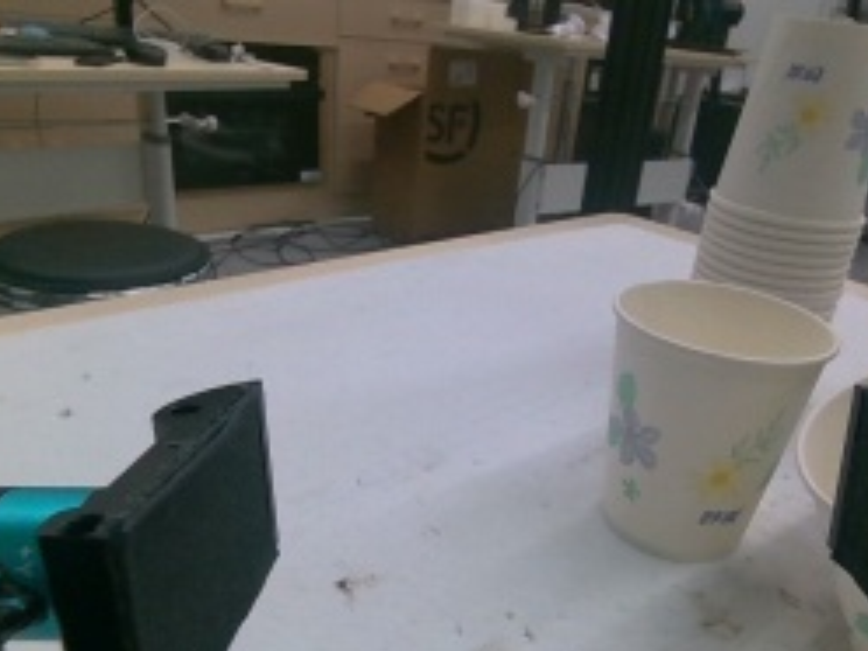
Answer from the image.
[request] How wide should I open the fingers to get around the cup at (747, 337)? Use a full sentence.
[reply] The width across the cup at (747, 337) works out to 5.7 cm.
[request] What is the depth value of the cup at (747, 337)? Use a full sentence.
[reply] From where the picture was taken, the cup at (747, 337) is about 27.8 cm away.
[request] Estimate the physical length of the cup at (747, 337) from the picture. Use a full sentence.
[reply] The span of the cup at (747, 337) along its longest direction is 9.8 cm.
